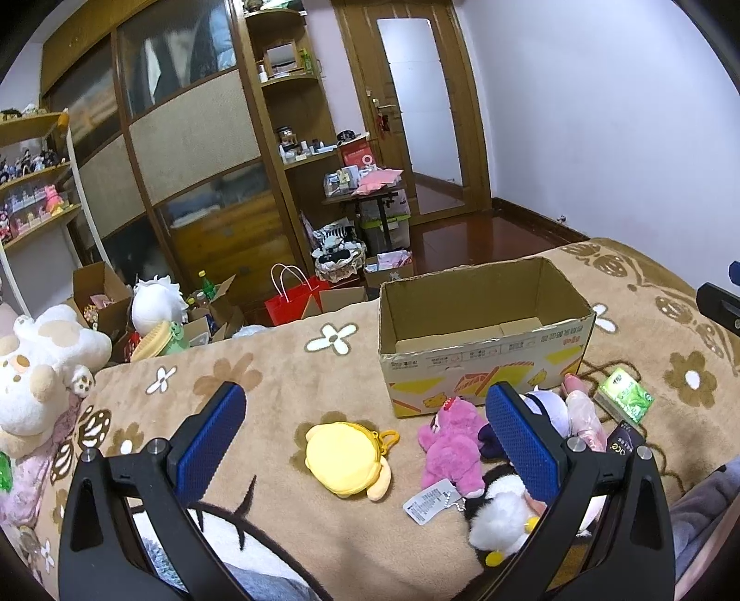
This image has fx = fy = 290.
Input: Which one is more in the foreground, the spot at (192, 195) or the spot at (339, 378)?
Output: spot at (339, 378)
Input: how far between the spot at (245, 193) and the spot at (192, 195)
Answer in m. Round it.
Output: 0.3
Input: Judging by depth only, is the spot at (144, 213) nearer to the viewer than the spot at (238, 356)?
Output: no
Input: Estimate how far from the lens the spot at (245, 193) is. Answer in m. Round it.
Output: 1.3
